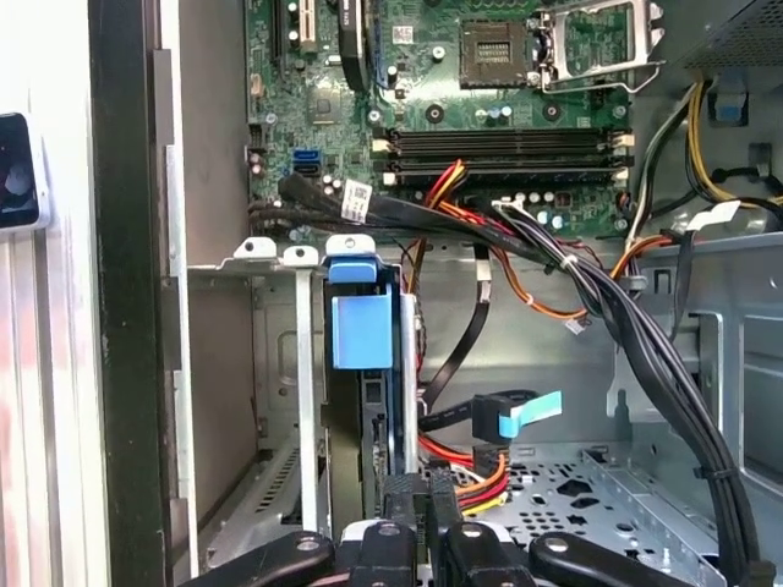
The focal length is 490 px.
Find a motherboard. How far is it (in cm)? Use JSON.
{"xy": [376, 92], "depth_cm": 31.0}
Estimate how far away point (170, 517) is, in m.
0.165
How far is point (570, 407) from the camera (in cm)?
33.2
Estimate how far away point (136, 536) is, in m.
0.160
